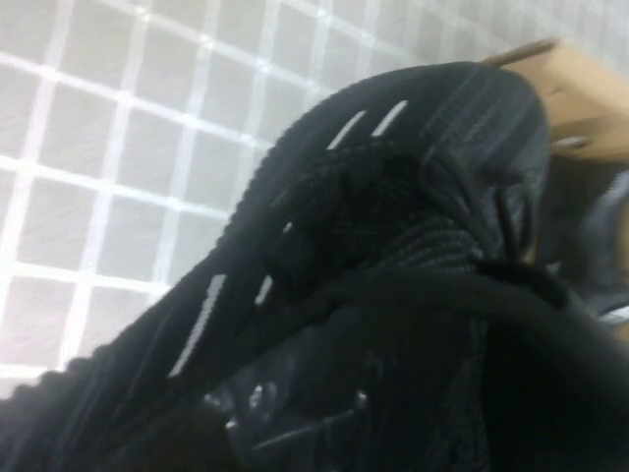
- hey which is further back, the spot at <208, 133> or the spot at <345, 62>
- The spot at <345, 62>
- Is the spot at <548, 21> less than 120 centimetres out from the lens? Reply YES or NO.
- YES
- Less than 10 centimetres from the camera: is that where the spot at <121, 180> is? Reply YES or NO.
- NO
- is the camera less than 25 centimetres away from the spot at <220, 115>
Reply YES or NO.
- NO
